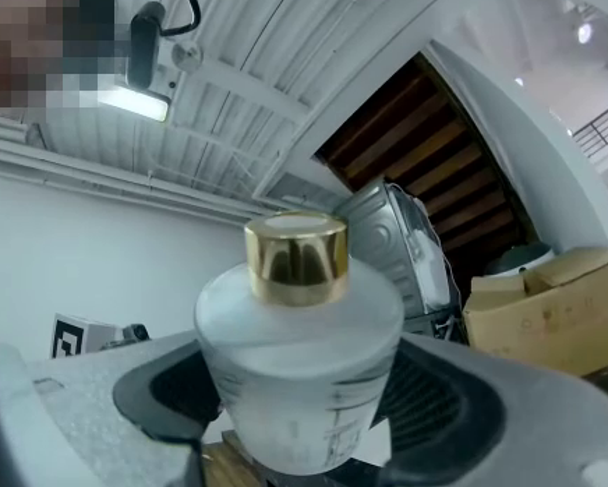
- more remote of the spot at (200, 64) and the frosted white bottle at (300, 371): spot at (200, 64)
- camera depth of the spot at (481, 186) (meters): 1.58
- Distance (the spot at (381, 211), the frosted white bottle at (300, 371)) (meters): 1.27
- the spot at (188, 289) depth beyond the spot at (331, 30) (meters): 1.02
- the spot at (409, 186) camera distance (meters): 1.97
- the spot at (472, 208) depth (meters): 1.81
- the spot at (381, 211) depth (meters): 1.21
